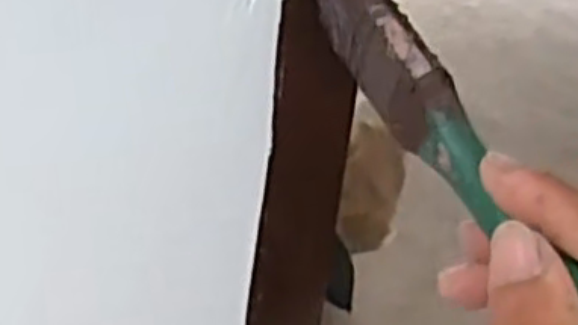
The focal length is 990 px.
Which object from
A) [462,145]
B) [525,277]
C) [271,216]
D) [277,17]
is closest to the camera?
[525,277]

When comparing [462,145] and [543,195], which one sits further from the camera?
[462,145]

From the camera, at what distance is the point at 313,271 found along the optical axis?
1.348 ft

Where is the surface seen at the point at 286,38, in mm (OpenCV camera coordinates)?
(-1, -45, 357)

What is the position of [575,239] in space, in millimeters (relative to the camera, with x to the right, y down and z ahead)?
(78, 21, 267)

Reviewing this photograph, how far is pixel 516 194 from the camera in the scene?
275mm

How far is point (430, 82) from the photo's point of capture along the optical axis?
0.304 metres

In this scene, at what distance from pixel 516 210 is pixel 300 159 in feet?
0.403

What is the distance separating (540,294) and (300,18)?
0.142m

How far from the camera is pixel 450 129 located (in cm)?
30.2

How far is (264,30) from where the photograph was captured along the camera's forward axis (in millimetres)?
354

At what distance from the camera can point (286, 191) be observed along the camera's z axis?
0.388 metres

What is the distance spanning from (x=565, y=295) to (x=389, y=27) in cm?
10.4

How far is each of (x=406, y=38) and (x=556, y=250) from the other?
0.084m

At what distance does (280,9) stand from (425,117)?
0.075m

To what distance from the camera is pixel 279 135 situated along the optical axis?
0.374m

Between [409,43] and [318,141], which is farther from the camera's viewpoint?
[318,141]

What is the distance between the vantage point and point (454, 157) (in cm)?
30.0

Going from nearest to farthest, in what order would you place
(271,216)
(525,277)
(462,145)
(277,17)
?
(525,277) < (462,145) < (277,17) < (271,216)

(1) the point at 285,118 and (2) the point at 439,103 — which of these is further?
(1) the point at 285,118

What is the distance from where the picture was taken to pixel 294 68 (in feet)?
1.191

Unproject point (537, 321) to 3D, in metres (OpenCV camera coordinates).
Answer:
(0.065, 0.041, 0.257)

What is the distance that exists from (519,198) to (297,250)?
0.474 feet
